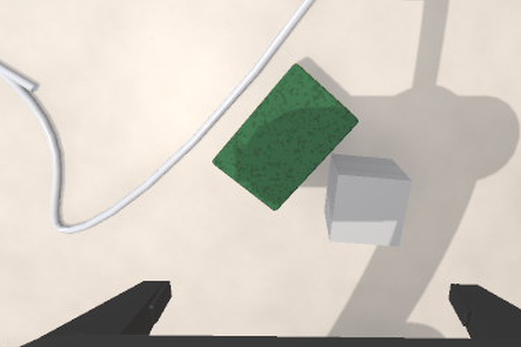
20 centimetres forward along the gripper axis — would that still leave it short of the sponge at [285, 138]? No.
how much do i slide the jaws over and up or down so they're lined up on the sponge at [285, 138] Move 1.6 centimetres left and 3.5 centimetres up.
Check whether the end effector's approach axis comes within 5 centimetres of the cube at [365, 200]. Yes.
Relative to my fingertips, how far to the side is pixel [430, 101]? Best guess: 8.7 centimetres right.
